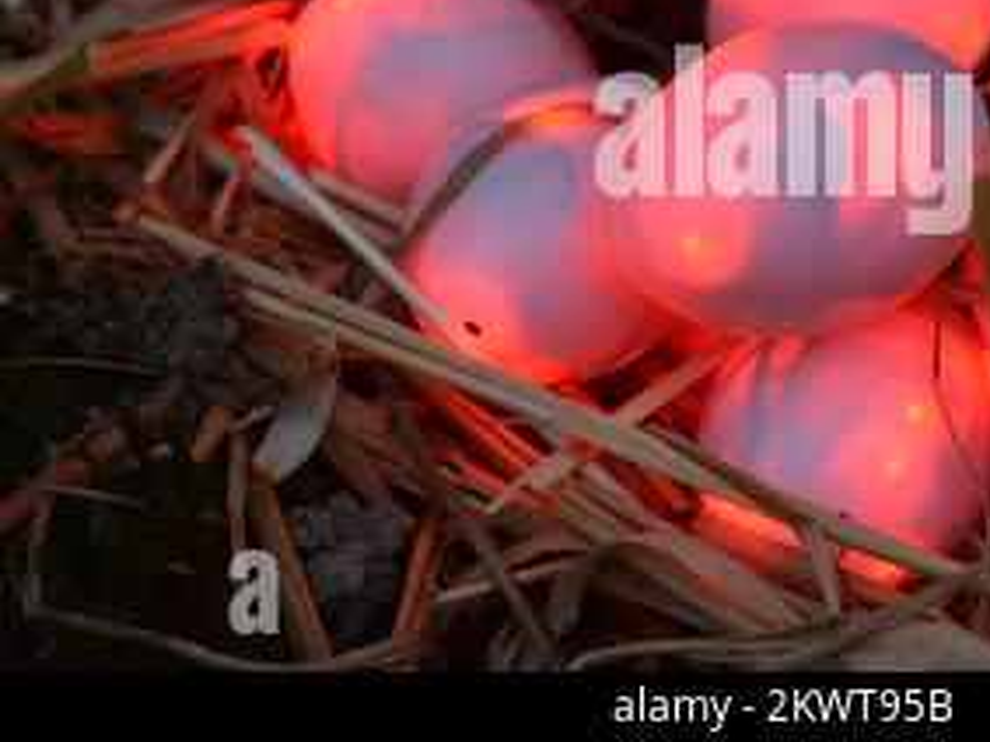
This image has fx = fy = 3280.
the glowing easter egg seen at x=799, y=180 grip opening: 1.8 in.
the dry grass blade seen at x=715, y=470 z distance from camera: 19.3 in.
